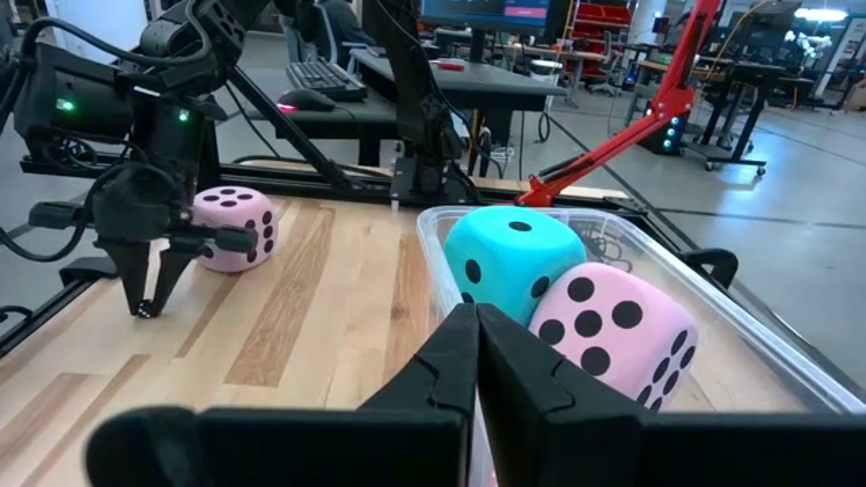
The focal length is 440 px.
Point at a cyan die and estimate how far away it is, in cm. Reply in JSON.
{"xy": [512, 248], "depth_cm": 29.1}
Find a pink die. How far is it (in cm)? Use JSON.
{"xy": [609, 319], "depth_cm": 25.9}
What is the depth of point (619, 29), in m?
5.115
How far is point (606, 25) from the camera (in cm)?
506.6
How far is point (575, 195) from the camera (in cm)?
81.2
